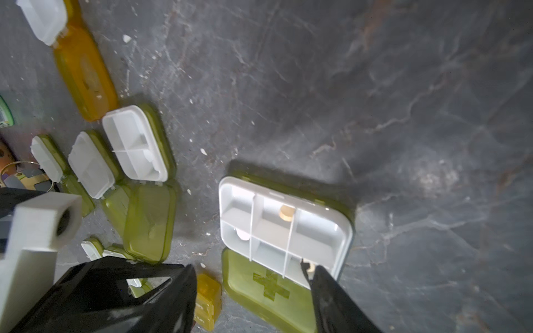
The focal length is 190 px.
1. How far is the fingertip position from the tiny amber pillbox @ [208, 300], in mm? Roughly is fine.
160
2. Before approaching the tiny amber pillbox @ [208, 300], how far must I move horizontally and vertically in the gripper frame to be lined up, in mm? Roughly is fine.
left 57 / down 135
